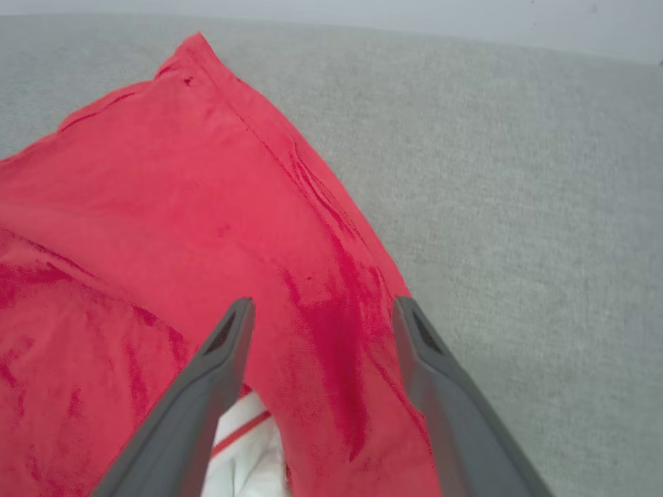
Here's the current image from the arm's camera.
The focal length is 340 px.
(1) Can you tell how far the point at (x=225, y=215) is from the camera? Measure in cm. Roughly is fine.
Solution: Somewhere near 21 cm.
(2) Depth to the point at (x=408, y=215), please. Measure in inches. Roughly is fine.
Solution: That's 8 in.
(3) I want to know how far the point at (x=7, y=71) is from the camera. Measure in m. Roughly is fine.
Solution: The depth is 0.32 m.
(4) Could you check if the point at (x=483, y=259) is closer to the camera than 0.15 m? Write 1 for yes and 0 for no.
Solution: 0
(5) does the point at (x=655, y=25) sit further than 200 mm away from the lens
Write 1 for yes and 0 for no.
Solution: 1
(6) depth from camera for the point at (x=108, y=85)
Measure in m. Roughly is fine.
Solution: 0.29 m.
